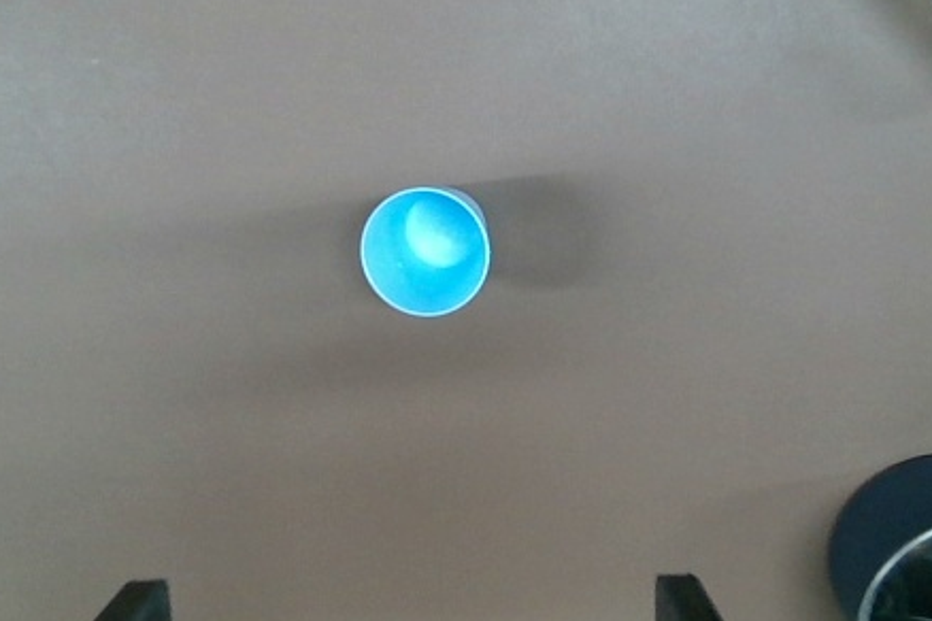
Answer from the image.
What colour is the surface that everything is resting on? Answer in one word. Brown
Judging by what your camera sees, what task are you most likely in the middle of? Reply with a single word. Grasping
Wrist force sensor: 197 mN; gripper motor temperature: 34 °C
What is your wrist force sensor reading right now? My wrist force sensor reads 197 mN.
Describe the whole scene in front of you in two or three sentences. A bright blue cup stands open end up on a plain brownish-grey surface, casting soft shadows to either side. A dark, round object with a pale curved rim is partly visible in the bottom right corner. The tips of two dark gripper fingers show along the bottom edge.
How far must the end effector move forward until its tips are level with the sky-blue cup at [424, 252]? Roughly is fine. Approx. 410 millimeters.
